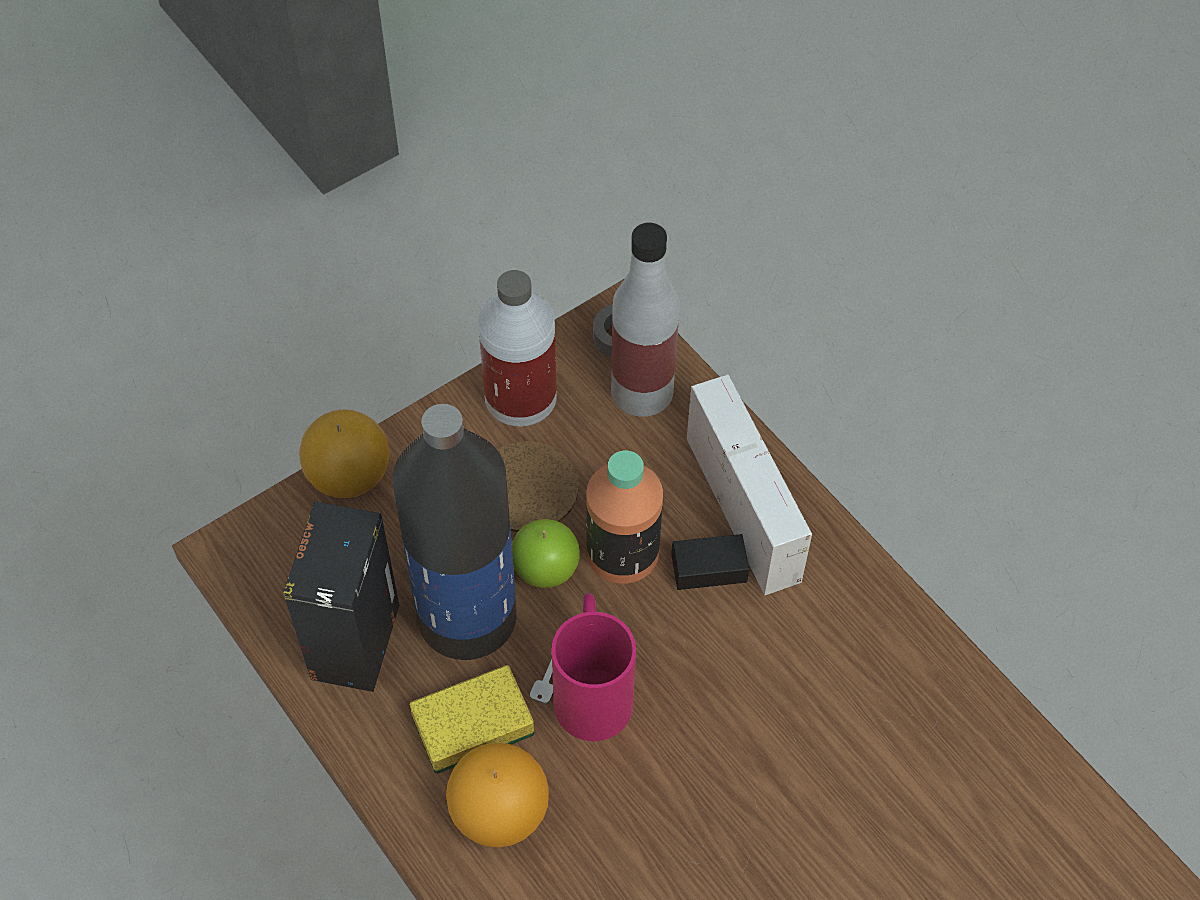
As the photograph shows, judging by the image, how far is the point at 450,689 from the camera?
146.1cm

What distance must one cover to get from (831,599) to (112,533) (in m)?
1.280

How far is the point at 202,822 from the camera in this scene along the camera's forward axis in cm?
222.4

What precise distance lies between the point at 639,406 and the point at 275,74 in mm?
1282

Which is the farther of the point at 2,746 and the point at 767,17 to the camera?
the point at 767,17

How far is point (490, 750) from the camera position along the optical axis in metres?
1.388

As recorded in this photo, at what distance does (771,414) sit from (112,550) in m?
0.971

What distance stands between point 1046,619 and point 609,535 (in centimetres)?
110.4

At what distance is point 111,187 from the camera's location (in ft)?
9.190

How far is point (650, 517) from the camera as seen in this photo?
1.468 metres

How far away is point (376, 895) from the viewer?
85.57 inches

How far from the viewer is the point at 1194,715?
2312 mm

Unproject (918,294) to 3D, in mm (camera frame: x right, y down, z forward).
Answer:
(496, -242, 2692)

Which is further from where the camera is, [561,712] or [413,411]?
[413,411]

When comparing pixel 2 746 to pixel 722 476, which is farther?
pixel 2 746

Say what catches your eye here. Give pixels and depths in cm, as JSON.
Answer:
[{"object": "coaster", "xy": [538, 483], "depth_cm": 160.1}, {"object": "box", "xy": [747, 484], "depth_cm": 150.2}]

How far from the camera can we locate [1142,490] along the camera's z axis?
2.502 metres

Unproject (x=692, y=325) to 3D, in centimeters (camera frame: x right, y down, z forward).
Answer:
(14.2, -19.1, 265.8)
